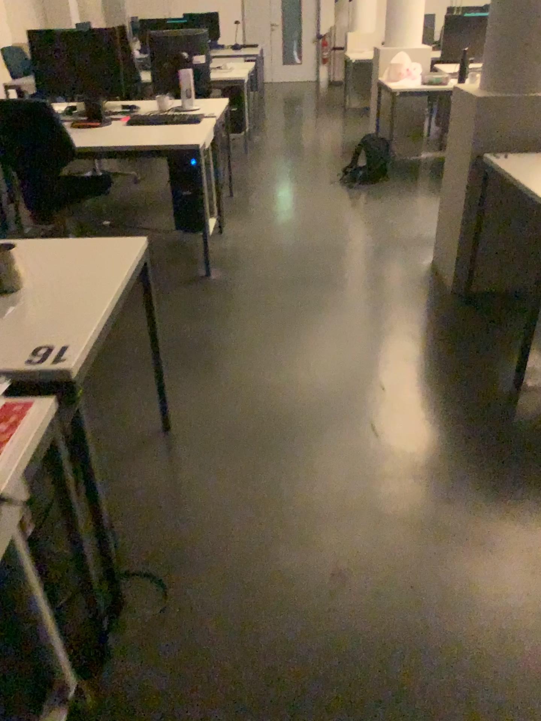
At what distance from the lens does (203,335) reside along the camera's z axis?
285cm

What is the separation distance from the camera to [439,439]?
2.14 m

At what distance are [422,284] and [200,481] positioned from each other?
1.90 metres

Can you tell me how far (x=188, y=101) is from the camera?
3975 millimetres

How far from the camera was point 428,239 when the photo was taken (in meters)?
3.96

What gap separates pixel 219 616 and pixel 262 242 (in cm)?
278

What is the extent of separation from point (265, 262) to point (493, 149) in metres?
1.41

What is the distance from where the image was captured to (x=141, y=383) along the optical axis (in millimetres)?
2506

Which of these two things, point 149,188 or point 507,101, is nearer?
point 507,101

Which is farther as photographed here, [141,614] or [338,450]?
[338,450]

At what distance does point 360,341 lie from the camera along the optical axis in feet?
9.10

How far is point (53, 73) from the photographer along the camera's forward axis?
139 inches

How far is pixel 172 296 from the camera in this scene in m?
3.27

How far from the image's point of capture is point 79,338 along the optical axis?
130 centimetres

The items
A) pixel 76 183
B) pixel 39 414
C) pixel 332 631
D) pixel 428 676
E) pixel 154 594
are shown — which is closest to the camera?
pixel 39 414

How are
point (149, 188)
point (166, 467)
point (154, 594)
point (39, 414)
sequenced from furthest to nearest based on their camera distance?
1. point (149, 188)
2. point (166, 467)
3. point (154, 594)
4. point (39, 414)

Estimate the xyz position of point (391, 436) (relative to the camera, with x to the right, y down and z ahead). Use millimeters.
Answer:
(440, 302, 2164)

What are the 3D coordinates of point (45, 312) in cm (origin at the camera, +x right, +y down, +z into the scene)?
(-53, -10, 143)

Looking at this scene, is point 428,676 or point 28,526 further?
point 428,676

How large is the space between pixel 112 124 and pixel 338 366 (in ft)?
6.78

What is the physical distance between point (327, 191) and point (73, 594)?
13.2 ft

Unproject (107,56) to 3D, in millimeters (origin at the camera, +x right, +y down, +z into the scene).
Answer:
(-1008, -1842, 3740)

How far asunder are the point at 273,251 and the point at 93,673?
2.81 meters
